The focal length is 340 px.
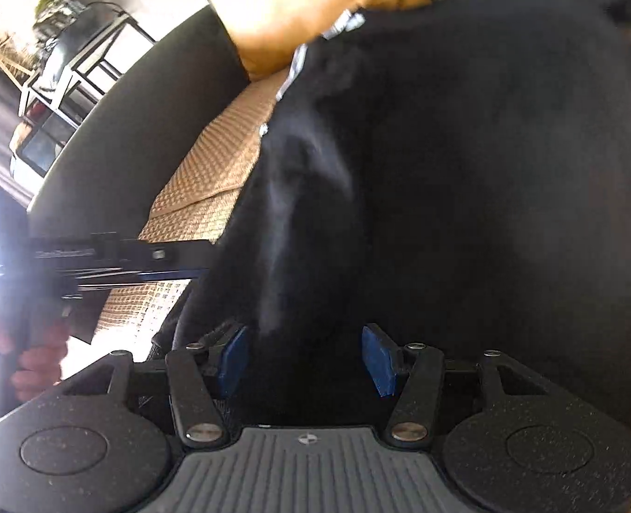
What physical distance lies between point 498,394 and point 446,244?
0.446 ft

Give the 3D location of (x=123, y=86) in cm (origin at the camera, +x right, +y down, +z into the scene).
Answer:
(-44.1, -38.8, 62.6)

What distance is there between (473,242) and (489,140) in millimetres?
82

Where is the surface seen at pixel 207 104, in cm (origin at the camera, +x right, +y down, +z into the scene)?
(-25.7, -36.0, 73.1)

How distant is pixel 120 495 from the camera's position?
0.116 feet

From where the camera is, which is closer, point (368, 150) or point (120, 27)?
point (368, 150)

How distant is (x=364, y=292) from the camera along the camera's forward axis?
0.200 meters

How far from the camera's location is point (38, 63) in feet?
2.670

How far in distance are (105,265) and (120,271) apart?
0.038 feet

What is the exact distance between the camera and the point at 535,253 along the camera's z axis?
0.158 m

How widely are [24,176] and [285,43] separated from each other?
1.405m

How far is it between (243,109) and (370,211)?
46.7 cm

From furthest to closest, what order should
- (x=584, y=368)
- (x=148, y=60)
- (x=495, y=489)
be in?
(x=148, y=60) > (x=584, y=368) > (x=495, y=489)

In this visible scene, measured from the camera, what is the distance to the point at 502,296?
0.523 feet

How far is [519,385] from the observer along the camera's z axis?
7.1 cm

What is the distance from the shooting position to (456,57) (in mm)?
264

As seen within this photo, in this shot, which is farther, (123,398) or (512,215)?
(512,215)

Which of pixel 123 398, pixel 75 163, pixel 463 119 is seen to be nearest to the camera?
pixel 123 398

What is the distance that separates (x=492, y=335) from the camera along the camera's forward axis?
0.502 feet

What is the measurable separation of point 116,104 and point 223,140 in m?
0.314

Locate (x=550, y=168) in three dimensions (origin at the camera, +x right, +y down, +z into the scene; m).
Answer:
(0.147, -0.052, 0.171)

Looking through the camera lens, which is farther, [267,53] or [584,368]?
[267,53]

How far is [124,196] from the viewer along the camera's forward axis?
1.959ft
